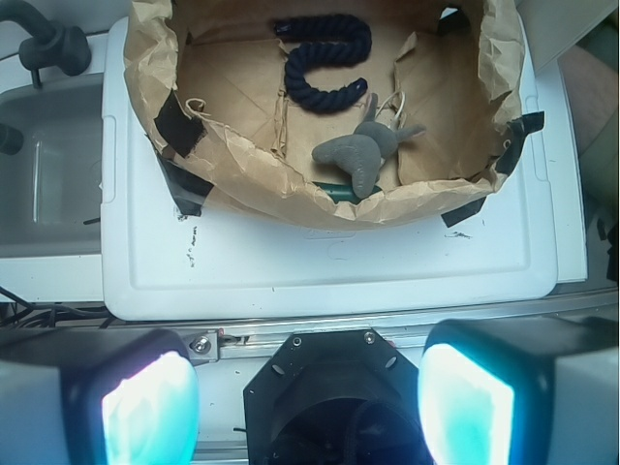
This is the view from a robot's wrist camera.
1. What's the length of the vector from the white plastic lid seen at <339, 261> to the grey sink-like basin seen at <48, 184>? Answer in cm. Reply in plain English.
Measured in 3D, the distance from the white plastic lid seen at <339, 261> to the grey sink-like basin seen at <48, 184> is 29.2cm.
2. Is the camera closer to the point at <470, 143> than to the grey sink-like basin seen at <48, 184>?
Yep
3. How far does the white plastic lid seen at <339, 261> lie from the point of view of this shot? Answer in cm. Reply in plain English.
The white plastic lid seen at <339, 261> lies at roughly 28.1cm from the camera.
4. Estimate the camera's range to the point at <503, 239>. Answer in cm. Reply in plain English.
Looking through the camera, the point at <503, 239> is about 28.0cm away.
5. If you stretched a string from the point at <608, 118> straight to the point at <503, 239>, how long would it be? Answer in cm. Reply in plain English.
The point at <503, 239> lies at a distance from the point at <608, 118> of about 18.1cm.
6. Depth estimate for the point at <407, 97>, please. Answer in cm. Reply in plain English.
From the lens, the point at <407, 97> is about 28.6cm away.
